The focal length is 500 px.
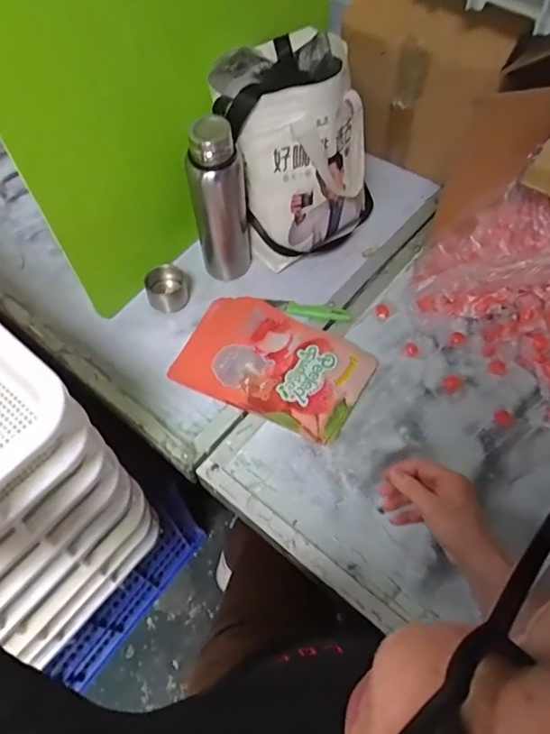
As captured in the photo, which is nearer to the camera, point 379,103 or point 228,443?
point 228,443

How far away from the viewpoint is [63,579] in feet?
2.021

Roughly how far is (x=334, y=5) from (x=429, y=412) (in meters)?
0.722

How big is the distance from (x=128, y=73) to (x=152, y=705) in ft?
4.098

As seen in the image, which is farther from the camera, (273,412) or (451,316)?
(451,316)

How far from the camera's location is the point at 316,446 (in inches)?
26.49

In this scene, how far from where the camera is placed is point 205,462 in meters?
0.672

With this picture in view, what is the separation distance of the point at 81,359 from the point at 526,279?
25.81 inches

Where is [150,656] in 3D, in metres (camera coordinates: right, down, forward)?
(-0.277, 0.640, 1.113)

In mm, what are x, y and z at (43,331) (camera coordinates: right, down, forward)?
(-360, -55, 782)

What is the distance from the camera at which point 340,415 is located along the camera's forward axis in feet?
2.210

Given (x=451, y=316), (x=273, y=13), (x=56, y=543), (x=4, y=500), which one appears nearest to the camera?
(x=4, y=500)

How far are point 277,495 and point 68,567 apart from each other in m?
0.263

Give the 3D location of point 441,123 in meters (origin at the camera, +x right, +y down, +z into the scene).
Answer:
(0.289, -0.423, 0.872)

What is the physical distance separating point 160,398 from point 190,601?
2.220ft

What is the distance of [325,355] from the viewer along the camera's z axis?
70.7cm

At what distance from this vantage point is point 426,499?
0.529 metres

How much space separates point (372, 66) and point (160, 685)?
1293 millimetres

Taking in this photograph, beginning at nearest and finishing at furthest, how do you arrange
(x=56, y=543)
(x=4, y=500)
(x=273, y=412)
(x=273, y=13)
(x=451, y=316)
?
(x=4, y=500)
(x=56, y=543)
(x=273, y=412)
(x=451, y=316)
(x=273, y=13)

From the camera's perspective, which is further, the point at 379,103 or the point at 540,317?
the point at 379,103

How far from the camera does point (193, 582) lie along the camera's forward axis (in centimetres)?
118.0

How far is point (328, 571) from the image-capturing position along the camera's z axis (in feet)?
1.941

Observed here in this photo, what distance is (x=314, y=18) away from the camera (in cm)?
82.4
